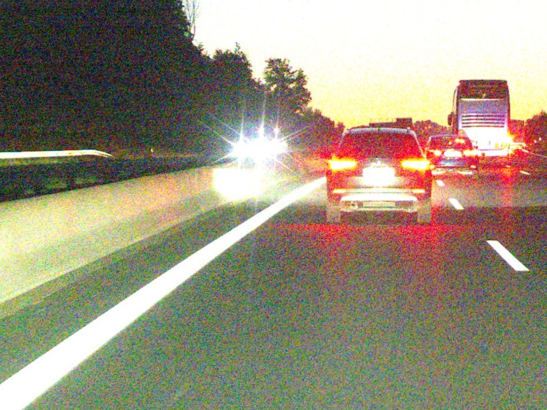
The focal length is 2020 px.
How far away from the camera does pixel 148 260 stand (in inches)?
942

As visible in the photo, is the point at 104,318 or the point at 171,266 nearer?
the point at 104,318

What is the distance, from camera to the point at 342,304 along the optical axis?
18091 millimetres

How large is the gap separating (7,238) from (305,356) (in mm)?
5122

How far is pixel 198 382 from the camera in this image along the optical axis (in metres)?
12.5

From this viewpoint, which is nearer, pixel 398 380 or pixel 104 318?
pixel 398 380

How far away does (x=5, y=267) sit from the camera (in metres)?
17.8

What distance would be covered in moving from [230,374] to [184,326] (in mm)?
3126

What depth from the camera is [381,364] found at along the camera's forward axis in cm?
1351

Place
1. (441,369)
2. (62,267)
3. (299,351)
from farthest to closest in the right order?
1. (62,267)
2. (299,351)
3. (441,369)

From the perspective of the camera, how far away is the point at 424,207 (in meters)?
31.6

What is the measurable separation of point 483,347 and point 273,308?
3.37m

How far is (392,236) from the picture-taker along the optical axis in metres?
29.3

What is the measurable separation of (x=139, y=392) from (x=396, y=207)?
1967 cm

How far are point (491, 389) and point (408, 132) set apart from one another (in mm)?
19673

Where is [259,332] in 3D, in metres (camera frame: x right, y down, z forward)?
(-0.10, 0.97, 15.49)

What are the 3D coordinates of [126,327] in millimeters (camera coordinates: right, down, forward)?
(-1143, 945, 15864)

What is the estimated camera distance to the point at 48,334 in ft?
50.2

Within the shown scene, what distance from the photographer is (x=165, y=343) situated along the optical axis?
14.7 metres

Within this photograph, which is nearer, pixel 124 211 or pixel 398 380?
pixel 398 380

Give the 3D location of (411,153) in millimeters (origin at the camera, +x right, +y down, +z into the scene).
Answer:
(2159, -805, 31582)

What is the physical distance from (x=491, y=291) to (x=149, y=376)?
7.56 meters

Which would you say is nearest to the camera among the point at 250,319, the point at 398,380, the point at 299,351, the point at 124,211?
the point at 398,380
